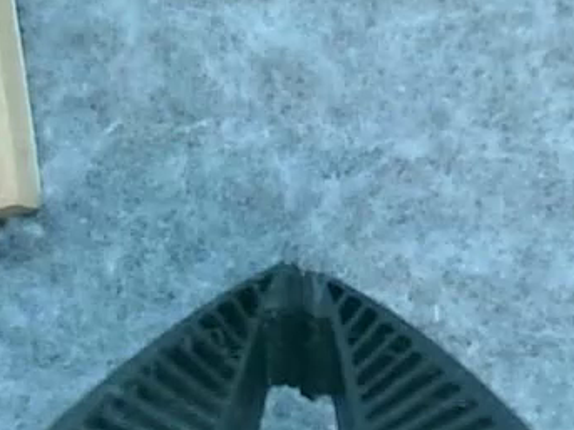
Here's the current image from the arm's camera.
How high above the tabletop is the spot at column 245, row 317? About 2.4cm.
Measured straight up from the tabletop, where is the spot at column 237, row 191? About 0.0cm.
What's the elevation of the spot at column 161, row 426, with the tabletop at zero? About 4.6cm.
